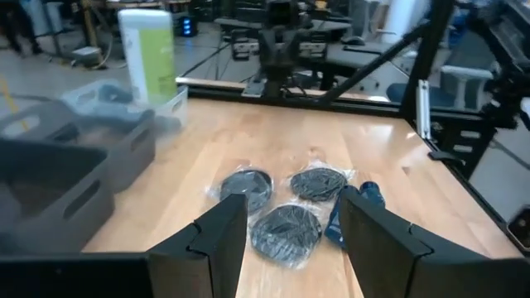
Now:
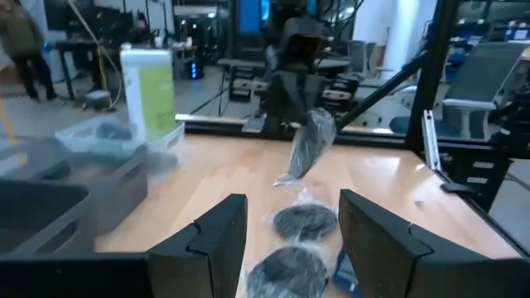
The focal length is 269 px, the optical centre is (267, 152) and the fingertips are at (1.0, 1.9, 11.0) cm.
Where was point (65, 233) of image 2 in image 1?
[89, 192]
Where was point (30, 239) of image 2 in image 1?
[63, 196]
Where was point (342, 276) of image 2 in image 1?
[333, 230]
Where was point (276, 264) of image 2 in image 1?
[276, 219]
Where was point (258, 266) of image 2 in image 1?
[260, 221]
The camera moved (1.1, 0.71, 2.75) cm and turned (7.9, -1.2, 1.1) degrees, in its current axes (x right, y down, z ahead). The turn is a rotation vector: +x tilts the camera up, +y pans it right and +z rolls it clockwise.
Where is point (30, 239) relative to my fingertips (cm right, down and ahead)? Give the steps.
Match in image 1: (63, 196)
Lens distortion: small
Without the rotation = (63, 196) rotated by (-7.9, 1.2, -1.1) degrees = (66, 238)
Disparity in x = 66 − 30 = 36 px
Pixels from centre = 66 − 267 = -201 px
Depth = (focal length × move right − pixels from centre × move ahead) ÷ disparity = (269 × 1.1 − (-201) × 2.75) ÷ 36 = (295.9 − (-552.75)) ÷ 36 = 848.65 ÷ 36 = 23.6 cm
Right of the camera ≈ -21.1 cm
Down from the camera ≈ 7.8 cm
Offset = (right, down, depth) − fingertips = (-21.1, 7.8, 23.6) − (1.0, 1.9, 11.0) = (-22.1, 5.9, 12.6) cm
Between the fingers? no
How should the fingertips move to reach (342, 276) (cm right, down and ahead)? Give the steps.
Match in image 1: (333, 230)
Lens distortion: small
Without the rotation = (333, 230) rotated by (-7.9, 1.2, -1.1) degrees = (345, 271)
Disparity in y = 271 − 276 = -5 px, too small to triangulate
Depth by eye ≈ 28.7 cm
Right of the camera ≈ 8.1 cm
Down from the camera ≈ 13.4 cm
Offset = (right, down, depth) − fingertips = (8.1, 13.4, 28.7) − (1.0, 1.9, 11.0) = (7.1, 11.5, 17.7) cm
Between the fingers? no
